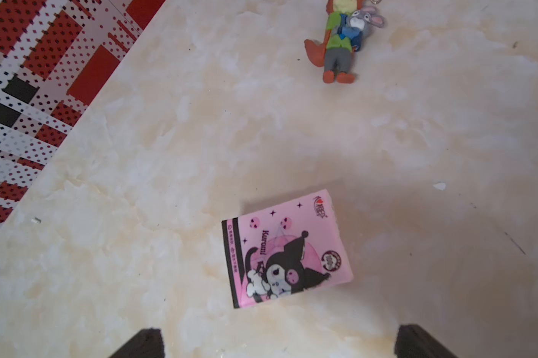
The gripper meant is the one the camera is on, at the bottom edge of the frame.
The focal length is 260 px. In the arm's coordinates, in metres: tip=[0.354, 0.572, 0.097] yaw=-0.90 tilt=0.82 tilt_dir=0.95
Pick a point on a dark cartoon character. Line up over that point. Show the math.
Dark cartoon character: pixel (285, 277)
Spot straight below the gripper: (309, 325)
Offset right in the picture ~ -0.008 m
Offset up in the picture ~ 0.027 m
Picture right, in the arm's axes = (cos(yaw), sin(yaw)) = (cos(-0.90), sin(-0.90)) = (0.622, -0.783)
Picture up, in the arm's axes = (-sin(yaw), cos(yaw)) = (0.783, 0.622)
Move = offset right * picture right + offset up * picture up = -0.008 * (0.622, -0.783) + 0.027 * (0.783, 0.622) = (0.016, 0.023) m
Target = tip + move = (0.354, 0.572) + (0.016, 0.023) = (0.370, 0.595) m
Distance to move = sqrt(0.016**2 + 0.023**2) = 0.028 m
Lined up already (within 0.02 m)? 0.028 >= 0.02, so no
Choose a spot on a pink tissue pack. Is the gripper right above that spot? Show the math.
Pink tissue pack: pixel (282, 243)
Spot straight below the gripper: (309, 325)
Offset right in the picture ~ -0.010 m
Offset up in the picture ~ 0.046 m
Picture right, in the arm's axes = (cos(yaw), sin(yaw)) = (cos(-0.90), sin(-0.90)) = (0.622, -0.783)
Picture up, in the arm's axes = (-sin(yaw), cos(yaw)) = (0.783, 0.622)
Move = offset right * picture right + offset up * picture up = -0.010 * (0.622, -0.783) + 0.046 * (0.783, 0.622) = (0.030, 0.036) m
Target = tip + move = (0.354, 0.572) + (0.030, 0.036) = (0.384, 0.608) m
Distance to move = sqrt(0.030**2 + 0.036**2) = 0.047 m
Lined up (within 0.02 m)? 0.047 >= 0.02, so no
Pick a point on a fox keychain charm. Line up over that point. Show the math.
Fox keychain charm: pixel (353, 17)
Spot straight below the gripper: (309, 325)
Offset right in the picture ~ 0.045 m
Offset up in the picture ~ 0.204 m
Picture right, in the arm's axes = (cos(yaw), sin(yaw)) = (cos(-0.90), sin(-0.90)) = (0.622, -0.783)
Picture up, in the arm's axes = (-sin(yaw), cos(yaw)) = (0.783, 0.622)
Move = offset right * picture right + offset up * picture up = 0.045 * (0.622, -0.783) + 0.204 * (0.783, 0.622) = (0.188, 0.092) m
Target = tip + move = (0.354, 0.572) + (0.188, 0.092) = (0.542, 0.664) m
Distance to move = sqrt(0.188**2 + 0.092**2) = 0.209 m
Lined up already (within 0.02 m)? 0.209 >= 0.02, so no
